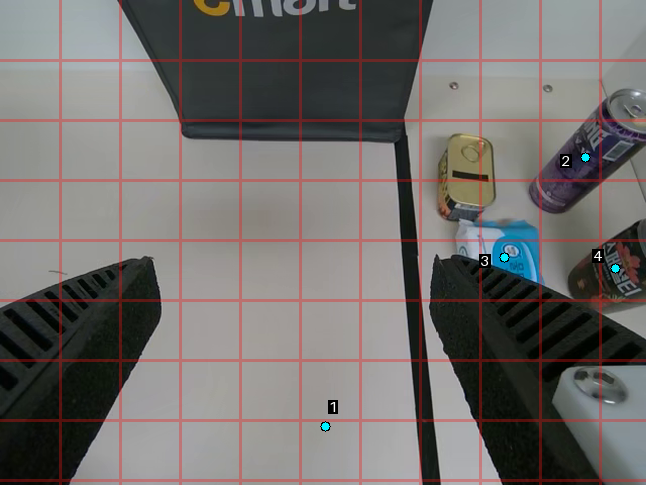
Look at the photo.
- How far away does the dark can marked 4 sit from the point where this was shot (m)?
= 0.384
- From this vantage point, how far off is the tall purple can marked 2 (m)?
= 0.415
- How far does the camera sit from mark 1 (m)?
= 0.395
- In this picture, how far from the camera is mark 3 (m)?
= 0.418
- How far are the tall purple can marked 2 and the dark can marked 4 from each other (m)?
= 0.120
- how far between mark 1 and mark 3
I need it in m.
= 0.255
